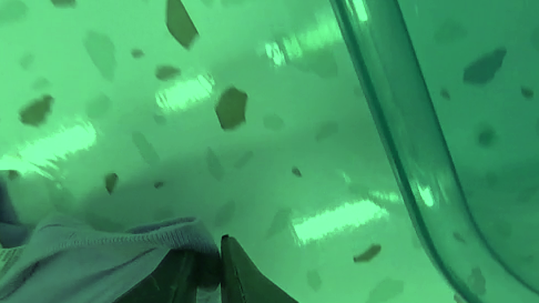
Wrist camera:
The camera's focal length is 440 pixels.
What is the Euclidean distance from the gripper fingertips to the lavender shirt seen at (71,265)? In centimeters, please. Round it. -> About 6 cm
